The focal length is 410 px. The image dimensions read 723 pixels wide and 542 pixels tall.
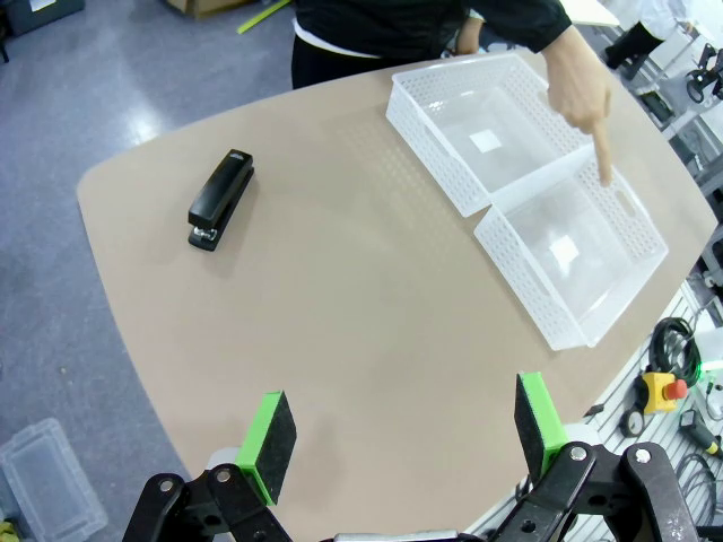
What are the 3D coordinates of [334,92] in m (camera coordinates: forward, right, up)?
(0.568, -0.041, 0.276)

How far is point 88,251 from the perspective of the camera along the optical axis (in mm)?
1271

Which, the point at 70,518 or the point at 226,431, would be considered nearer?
the point at 226,431

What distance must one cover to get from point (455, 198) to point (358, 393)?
283mm

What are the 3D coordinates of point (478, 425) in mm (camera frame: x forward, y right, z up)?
(435, 133, -169)

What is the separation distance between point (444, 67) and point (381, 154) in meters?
0.170

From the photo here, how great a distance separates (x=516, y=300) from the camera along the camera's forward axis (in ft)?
1.672

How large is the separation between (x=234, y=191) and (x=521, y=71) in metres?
0.532

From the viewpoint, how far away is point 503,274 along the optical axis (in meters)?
0.515

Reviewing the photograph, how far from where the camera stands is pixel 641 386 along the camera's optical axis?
0.670m

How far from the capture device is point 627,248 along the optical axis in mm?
595

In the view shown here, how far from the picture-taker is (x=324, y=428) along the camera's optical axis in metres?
0.396

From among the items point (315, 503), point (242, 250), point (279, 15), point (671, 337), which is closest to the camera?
point (315, 503)

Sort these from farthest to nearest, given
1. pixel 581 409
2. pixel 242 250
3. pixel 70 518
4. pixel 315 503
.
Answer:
1. pixel 70 518
2. pixel 581 409
3. pixel 242 250
4. pixel 315 503

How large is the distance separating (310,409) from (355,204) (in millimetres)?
250

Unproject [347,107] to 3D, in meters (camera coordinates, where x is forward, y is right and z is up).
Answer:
(0.561, -0.022, 0.246)

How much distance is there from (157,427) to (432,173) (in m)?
1.131

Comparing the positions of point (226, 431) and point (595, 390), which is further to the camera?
point (595, 390)

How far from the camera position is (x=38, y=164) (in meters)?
1.329

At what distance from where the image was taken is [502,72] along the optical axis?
632 millimetres

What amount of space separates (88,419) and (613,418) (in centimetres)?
144.3

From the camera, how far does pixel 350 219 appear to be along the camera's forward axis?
493 mm

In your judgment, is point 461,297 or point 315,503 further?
point 461,297
